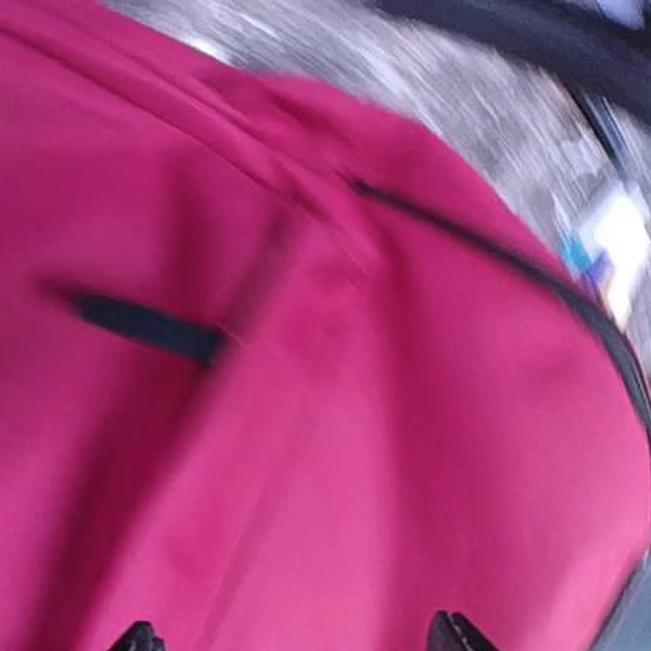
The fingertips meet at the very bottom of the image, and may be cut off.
- The black strap at (146, 326) — how far ahead of the fingertips along the approach axis? Report lengths in cm. A rough figure will do.
= 9
- The black zipper — how far ahead of the fingertips along the approach axis? Report lengths in cm. A rough figure will do.
= 11
- The bag at (195, 353) — how far ahead of the fingertips along the approach axis? Report lengths in cm. A rough figure will do.
= 9
- Left or right of the claw is the black strap at (146, 326)?
= left
